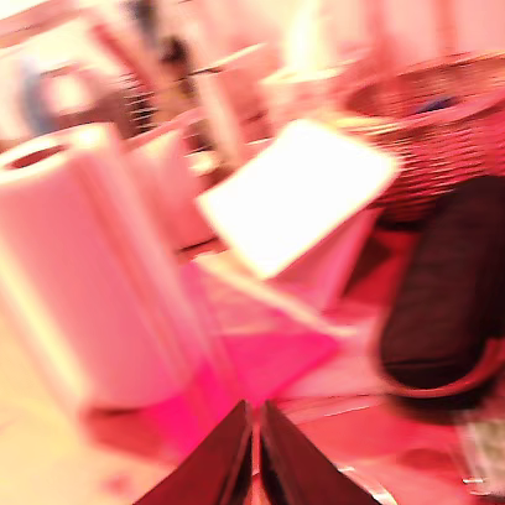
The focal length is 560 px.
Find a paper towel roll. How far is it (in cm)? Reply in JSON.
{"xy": [48, 219], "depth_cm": 37.0}
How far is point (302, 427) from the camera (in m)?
0.404
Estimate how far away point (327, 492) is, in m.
0.088
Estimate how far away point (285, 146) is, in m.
0.604
